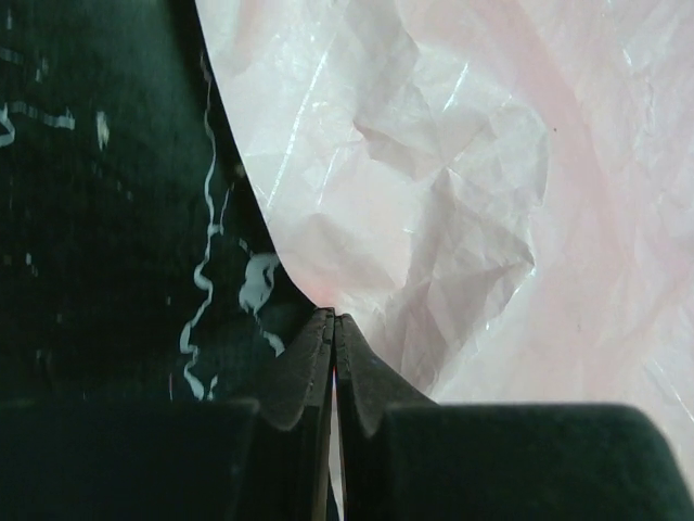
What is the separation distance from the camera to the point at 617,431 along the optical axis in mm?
32

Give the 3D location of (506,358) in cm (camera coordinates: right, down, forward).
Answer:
(6.2, 3.8, 18.3)

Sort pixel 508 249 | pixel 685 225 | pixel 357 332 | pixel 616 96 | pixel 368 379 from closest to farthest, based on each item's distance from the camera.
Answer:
pixel 368 379
pixel 357 332
pixel 508 249
pixel 616 96
pixel 685 225

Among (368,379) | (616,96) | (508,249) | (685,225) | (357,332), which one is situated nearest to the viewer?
(368,379)

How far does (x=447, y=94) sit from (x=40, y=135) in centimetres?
11.0

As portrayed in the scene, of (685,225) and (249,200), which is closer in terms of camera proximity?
(249,200)

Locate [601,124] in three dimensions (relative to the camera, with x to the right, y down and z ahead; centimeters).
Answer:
(10.0, -5.4, 18.6)

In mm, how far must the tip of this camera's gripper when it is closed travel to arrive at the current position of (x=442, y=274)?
39

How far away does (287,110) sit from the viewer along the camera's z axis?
130mm

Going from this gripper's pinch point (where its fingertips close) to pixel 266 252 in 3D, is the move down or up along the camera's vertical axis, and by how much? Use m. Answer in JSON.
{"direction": "up", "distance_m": 0.022}

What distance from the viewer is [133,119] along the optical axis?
0.388 feet

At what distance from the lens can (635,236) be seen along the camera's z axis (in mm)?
207

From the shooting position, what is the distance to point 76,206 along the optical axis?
0.120 metres

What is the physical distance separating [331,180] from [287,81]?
0.097ft

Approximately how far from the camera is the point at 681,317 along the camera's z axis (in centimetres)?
23.2

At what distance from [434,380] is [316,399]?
0.089 m

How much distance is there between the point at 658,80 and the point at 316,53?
0.492ft

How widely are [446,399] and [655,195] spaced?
0.433 feet

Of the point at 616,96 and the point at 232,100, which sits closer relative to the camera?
the point at 232,100

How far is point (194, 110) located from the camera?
0.124m

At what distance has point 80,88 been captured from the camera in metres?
0.110

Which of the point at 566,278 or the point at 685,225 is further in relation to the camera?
the point at 685,225

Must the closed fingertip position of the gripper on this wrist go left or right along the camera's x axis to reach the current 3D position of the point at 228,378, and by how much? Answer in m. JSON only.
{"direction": "left", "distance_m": 0.037}

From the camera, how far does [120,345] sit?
0.141m

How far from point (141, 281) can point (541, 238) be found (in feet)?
0.455

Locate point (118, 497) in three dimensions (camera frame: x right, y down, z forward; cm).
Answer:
(-1.5, 1.5, 2.9)

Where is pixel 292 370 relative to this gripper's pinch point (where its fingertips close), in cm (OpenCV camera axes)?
(-0.6, 0.3, -5.6)
